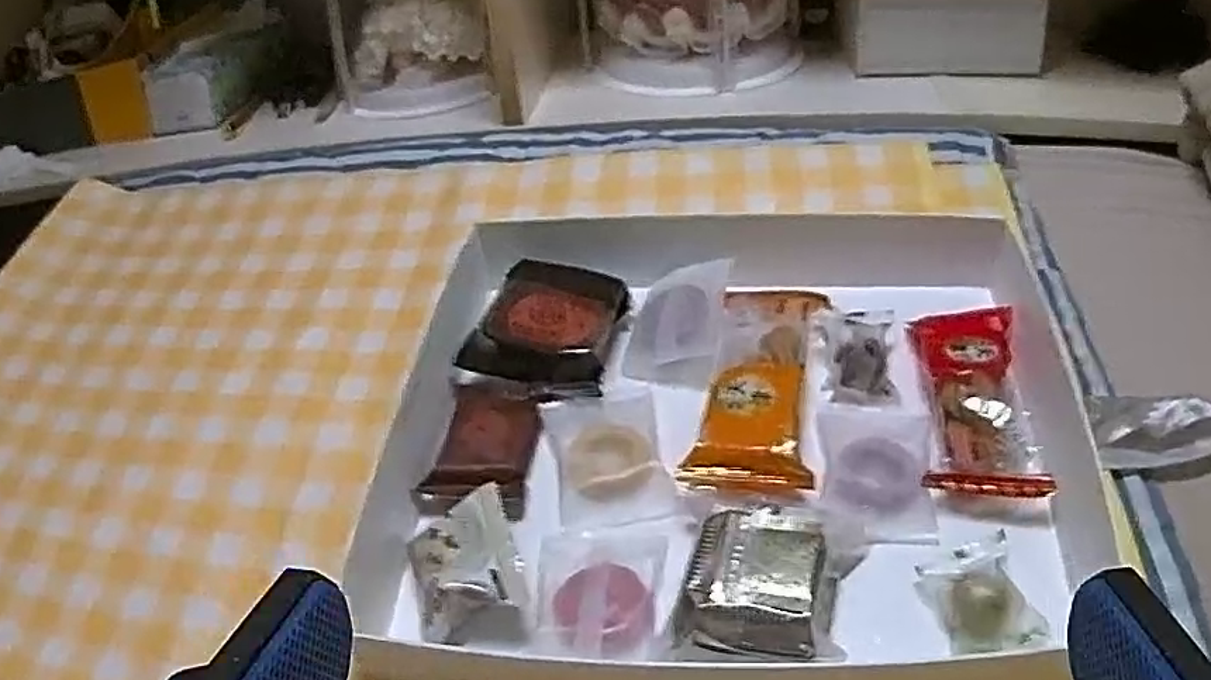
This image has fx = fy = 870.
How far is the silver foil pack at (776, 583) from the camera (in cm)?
33.7
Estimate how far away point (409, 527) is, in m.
0.380
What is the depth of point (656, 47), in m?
0.701
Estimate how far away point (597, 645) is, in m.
0.335
